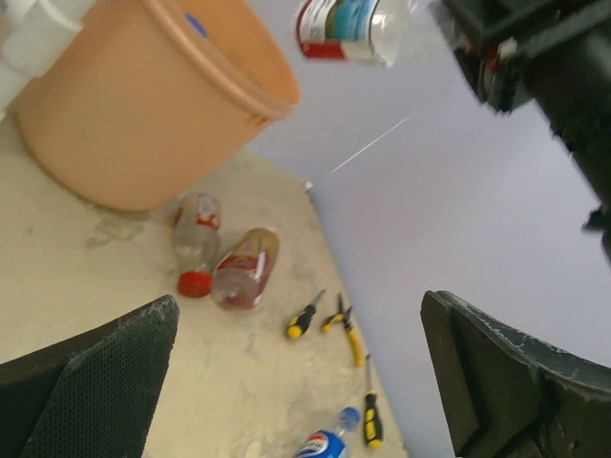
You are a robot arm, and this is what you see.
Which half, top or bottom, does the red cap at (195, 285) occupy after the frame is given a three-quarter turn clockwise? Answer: bottom
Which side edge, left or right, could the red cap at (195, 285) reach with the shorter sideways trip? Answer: left
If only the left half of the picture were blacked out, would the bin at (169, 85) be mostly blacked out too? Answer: yes
